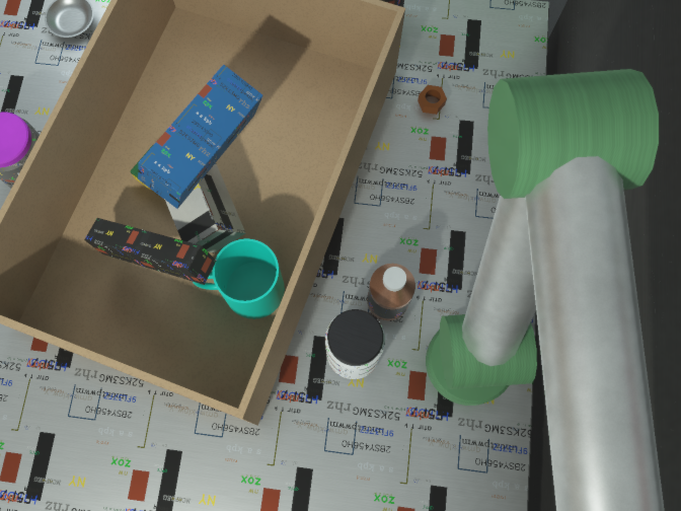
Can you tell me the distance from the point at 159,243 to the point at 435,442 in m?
0.469

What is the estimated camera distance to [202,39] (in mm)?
1168

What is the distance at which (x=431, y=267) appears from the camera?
1062mm

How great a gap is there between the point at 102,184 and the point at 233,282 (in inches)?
10.53

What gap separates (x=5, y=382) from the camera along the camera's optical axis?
3.315 ft

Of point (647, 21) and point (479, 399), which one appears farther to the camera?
point (479, 399)

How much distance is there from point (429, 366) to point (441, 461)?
0.132 meters

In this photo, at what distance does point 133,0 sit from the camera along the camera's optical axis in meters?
1.038

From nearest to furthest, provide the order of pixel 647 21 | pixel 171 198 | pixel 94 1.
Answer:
pixel 647 21 → pixel 171 198 → pixel 94 1

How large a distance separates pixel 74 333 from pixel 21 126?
1.013 ft

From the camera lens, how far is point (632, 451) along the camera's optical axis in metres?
0.485

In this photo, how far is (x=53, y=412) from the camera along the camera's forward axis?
999mm

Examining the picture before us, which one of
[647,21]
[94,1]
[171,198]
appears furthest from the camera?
[94,1]

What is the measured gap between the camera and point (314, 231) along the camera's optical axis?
0.898 m

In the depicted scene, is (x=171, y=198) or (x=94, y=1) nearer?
(x=171, y=198)

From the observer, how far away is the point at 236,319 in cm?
103.5

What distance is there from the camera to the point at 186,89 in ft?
3.744

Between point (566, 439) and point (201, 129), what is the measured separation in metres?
0.611

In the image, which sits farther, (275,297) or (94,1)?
(94,1)

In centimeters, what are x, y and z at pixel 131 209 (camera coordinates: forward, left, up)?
(108.3, 32.5, 7.2)

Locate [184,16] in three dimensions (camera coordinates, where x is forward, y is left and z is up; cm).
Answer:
(118.0, 26.3, 40.3)

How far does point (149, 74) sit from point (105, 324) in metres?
0.419

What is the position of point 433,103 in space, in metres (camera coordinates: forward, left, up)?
(1.115, -0.146, 0.238)
